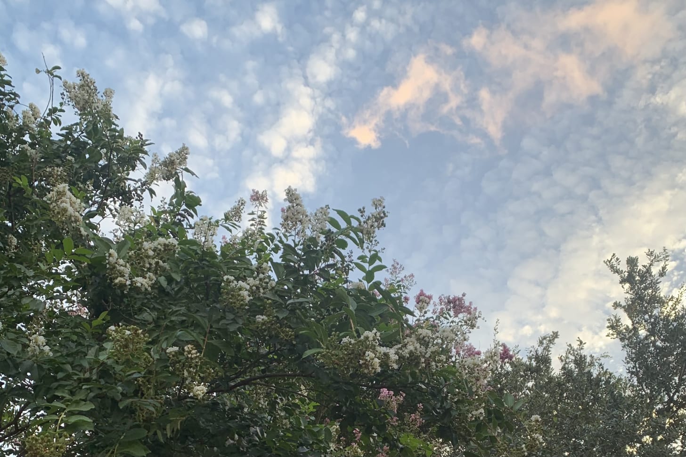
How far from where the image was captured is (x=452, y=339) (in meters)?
3.38

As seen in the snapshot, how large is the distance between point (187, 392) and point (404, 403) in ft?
7.53

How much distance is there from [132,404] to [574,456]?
7.80m

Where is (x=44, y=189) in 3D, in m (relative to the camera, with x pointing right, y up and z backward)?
(-3.10, 0.41, -5.12)

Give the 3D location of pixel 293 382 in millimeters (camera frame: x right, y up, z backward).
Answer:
(-464, -1434, -4598)

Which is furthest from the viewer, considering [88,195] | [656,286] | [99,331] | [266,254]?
[656,286]

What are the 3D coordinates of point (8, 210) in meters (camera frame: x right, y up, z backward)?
(-3.25, 0.17, -4.79)

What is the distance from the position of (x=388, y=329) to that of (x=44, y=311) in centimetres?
255

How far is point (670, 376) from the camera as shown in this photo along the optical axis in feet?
29.8

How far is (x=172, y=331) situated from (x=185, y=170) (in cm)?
256

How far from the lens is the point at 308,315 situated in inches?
143

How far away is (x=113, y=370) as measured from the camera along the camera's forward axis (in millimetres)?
2955

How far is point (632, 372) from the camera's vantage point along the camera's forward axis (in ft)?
30.9

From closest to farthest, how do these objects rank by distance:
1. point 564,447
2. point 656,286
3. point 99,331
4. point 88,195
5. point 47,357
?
point 47,357, point 99,331, point 88,195, point 564,447, point 656,286

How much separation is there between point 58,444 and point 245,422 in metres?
2.00

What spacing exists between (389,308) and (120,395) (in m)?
1.82

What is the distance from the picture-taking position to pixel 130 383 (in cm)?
297

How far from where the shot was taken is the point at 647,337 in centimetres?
965

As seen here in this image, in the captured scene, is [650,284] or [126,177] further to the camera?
[650,284]

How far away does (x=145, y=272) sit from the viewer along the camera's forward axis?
11.3 ft

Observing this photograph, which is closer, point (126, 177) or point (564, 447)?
point (126, 177)

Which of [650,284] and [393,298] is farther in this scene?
[650,284]

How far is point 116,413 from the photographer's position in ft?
9.83
